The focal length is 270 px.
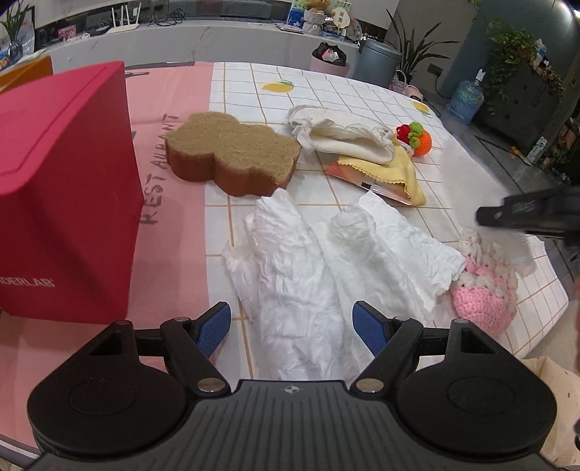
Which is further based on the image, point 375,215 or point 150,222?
point 375,215

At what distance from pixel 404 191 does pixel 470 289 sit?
11.2cm

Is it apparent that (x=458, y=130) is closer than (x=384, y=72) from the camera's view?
No

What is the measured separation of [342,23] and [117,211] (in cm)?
188.0

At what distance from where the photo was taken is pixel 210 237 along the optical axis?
193mm

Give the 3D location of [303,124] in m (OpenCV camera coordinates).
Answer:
(0.010, -0.109, 0.237)

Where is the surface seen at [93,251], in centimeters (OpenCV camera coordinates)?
(-9.5, 0.5, 10.4)

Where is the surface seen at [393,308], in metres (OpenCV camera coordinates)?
(0.067, 0.044, 0.168)

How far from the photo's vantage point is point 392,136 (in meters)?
0.285

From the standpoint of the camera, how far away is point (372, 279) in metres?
0.179

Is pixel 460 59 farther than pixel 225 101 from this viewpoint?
Yes

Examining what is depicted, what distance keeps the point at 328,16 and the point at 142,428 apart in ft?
6.351

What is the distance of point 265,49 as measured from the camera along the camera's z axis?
50.55 inches

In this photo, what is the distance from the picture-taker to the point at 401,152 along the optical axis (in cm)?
29.0

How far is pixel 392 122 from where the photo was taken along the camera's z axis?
400 millimetres

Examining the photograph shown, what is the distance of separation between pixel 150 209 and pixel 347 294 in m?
0.162

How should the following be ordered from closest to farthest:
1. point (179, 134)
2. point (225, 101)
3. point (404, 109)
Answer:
point (179, 134) < point (225, 101) < point (404, 109)

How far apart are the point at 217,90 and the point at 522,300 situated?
48.7 centimetres

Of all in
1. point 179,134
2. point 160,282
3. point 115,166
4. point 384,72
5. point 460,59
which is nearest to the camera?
point 115,166

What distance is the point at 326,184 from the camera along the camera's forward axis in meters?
0.258

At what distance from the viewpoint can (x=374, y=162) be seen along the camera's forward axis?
25.4 centimetres

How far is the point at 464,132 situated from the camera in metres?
1.789

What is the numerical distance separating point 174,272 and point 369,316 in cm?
12.6
